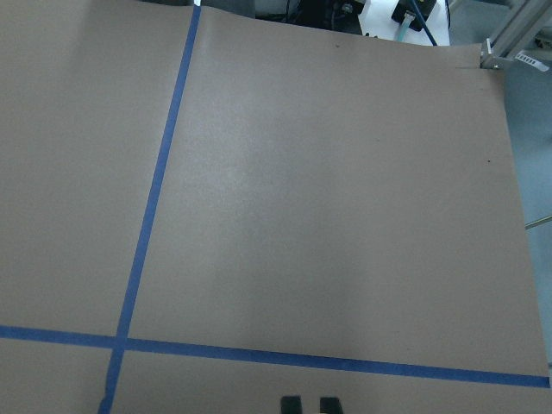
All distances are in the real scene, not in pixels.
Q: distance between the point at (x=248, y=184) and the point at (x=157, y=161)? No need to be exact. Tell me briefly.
That's roughly 99 mm.
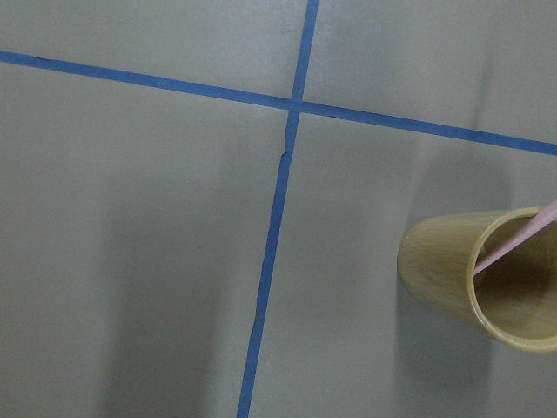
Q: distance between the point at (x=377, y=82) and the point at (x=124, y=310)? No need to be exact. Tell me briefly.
That's roughly 303 mm.
